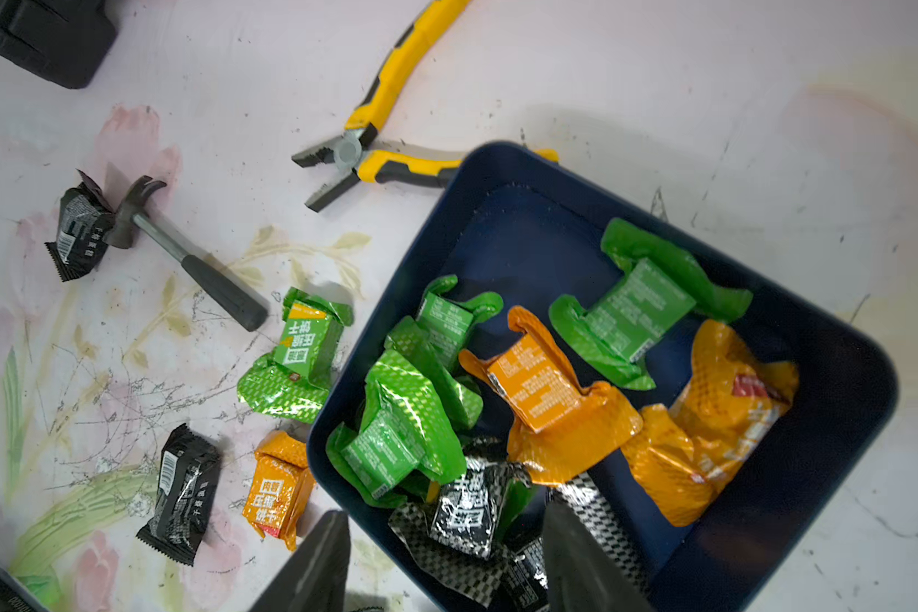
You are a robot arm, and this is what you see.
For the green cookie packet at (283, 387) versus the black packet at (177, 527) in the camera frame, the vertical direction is up.
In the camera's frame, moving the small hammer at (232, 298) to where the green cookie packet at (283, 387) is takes 0.049 m right, 0.056 m down and 0.028 m back.
